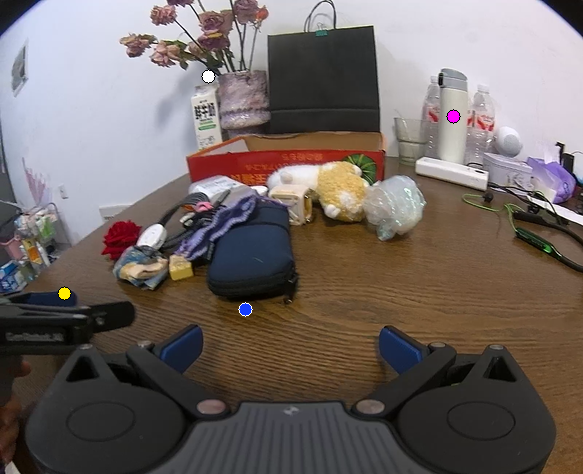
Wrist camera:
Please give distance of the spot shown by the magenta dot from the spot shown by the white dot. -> About 67.8 centimeters
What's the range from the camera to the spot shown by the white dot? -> About 64.6 centimeters
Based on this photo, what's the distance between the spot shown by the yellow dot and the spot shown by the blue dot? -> About 18.7 centimeters
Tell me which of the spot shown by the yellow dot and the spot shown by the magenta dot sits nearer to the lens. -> The spot shown by the yellow dot
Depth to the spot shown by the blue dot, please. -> About 20.5 centimeters
